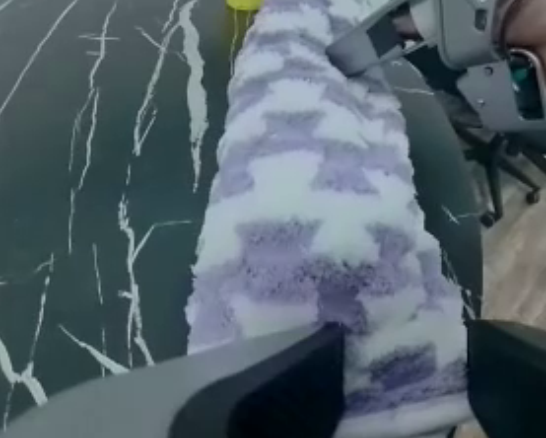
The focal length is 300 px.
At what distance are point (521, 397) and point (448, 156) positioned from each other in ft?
0.721

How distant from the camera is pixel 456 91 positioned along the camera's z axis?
17.1 centimetres

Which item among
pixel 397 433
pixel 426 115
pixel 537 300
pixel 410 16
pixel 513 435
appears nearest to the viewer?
pixel 513 435

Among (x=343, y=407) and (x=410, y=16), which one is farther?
(x=410, y=16)

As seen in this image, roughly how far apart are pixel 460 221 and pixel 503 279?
101.4 centimetres

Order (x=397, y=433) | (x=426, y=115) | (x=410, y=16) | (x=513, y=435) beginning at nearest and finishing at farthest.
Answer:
(x=513, y=435), (x=397, y=433), (x=410, y=16), (x=426, y=115)

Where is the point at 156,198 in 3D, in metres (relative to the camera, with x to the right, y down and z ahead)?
(-0.071, -0.012, 0.194)

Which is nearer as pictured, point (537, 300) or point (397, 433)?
point (397, 433)

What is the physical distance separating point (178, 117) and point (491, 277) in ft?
3.654

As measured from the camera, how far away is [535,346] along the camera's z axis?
0.054 m

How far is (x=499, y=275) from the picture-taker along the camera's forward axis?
0.889 meters

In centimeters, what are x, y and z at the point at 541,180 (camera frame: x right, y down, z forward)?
(143.9, -18.4, 117.7)

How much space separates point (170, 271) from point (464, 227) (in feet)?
0.616

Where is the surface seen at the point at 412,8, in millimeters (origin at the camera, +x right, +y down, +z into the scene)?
(70, -121, 132)

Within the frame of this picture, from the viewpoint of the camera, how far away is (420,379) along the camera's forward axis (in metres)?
0.089

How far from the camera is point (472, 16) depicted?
101mm

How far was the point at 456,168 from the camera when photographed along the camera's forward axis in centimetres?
21.5

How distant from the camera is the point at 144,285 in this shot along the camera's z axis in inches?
6.47

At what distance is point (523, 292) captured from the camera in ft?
2.772

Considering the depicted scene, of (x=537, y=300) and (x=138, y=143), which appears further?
(x=537, y=300)

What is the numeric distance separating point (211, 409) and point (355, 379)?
5.5cm

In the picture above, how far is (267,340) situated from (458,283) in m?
0.131

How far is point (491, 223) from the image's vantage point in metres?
1.009
